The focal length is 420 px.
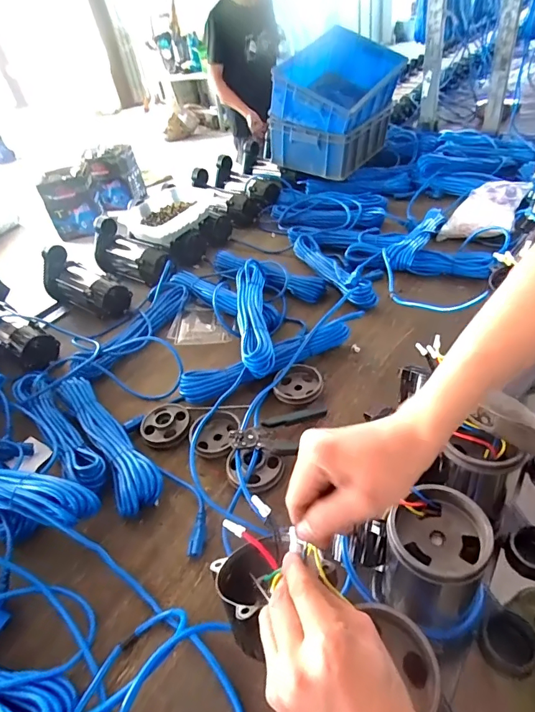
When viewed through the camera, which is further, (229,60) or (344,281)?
(229,60)

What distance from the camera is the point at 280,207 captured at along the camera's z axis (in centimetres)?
137.3

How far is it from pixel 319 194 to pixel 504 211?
570mm

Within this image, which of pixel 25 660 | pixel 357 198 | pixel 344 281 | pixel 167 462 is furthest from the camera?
pixel 357 198

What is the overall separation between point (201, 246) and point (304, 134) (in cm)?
54.4

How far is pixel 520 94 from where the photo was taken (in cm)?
225.6

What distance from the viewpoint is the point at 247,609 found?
32.9cm

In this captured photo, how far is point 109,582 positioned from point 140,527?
3.40 inches

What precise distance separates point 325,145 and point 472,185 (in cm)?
48.9

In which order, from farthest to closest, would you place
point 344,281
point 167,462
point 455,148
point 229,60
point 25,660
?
point 229,60, point 455,148, point 344,281, point 167,462, point 25,660

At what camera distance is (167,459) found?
724mm

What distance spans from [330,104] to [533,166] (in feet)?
2.19

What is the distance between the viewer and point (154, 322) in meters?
1.00

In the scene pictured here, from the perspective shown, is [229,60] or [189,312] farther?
[229,60]

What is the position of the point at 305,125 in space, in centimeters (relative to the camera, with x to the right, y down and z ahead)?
(12.5, -75.3, 138.4)

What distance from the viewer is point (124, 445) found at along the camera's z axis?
0.72 m

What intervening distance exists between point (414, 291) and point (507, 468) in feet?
2.15

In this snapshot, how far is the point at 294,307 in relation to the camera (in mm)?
1058

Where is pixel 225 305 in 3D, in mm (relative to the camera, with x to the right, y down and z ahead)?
(-100, -121, 1014)

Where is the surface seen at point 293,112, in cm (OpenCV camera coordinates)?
(8.4, -79.6, 138.6)

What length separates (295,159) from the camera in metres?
1.48

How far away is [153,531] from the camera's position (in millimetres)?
636

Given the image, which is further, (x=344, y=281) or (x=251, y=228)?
(x=251, y=228)
